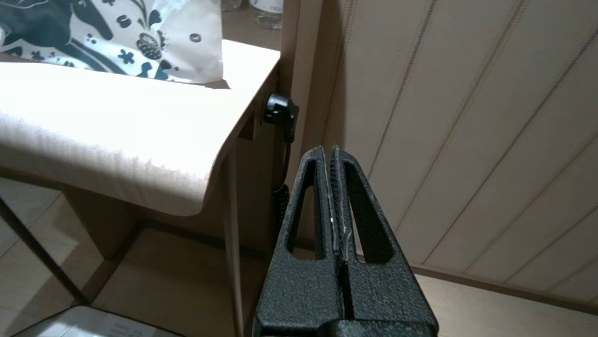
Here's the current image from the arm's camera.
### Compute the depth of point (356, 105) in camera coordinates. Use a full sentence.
Measured from the camera, point (356, 105) is 26.6 inches away.

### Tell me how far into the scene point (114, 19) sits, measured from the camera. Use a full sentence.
Judging by eye, point (114, 19) is 12.5 inches from the camera.

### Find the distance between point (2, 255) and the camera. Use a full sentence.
Point (2, 255) lies at roughly 38.6 inches from the camera.

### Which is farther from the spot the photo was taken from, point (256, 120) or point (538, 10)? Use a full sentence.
Comparing point (538, 10) and point (256, 120), the more distant object is point (538, 10).

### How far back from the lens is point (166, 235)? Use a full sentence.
The camera depth at point (166, 235) is 41.6 inches.

